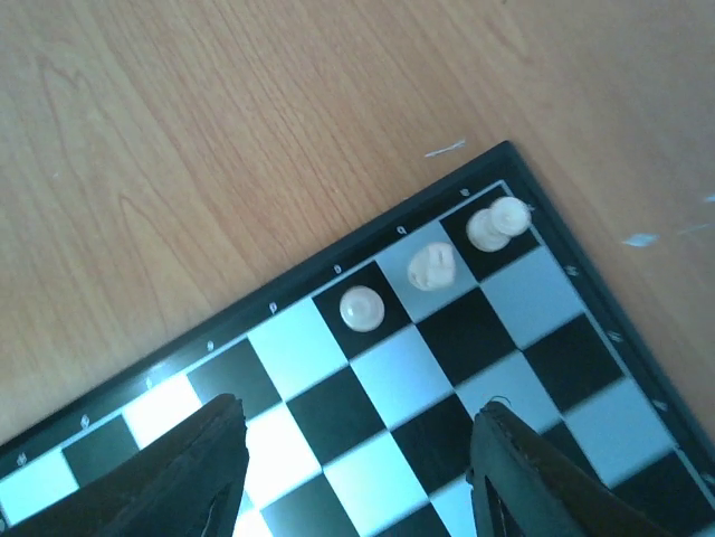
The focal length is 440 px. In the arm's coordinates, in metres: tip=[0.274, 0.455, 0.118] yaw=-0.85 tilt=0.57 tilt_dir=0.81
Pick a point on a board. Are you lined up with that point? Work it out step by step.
Board: pixel (361, 416)
Spot straight below the gripper: (375, 375)
Offset right in the image: about -0.005 m
Offset up in the image: about -0.017 m
Image right, in the arm's axes = (cos(yaw), sin(yaw)) = (cos(-0.85), sin(-0.85)) = (0.660, -0.751)
Image up, in the arm's axes = (-sin(yaw), cos(yaw)) = (0.751, 0.660)
Move = offset right * image right + offset up * image up = -0.005 * (0.660, -0.751) + (-0.017) * (0.751, 0.660) = (-0.016, -0.007) m
New position = tip + move = (0.274, 0.455) + (-0.016, -0.007) = (0.258, 0.448) m
Distance to move = sqrt((-0.016)^2 + (-0.007)^2) = 0.017 m
Lined up (within 0.02 m)? 0.017 < 0.02, so yes
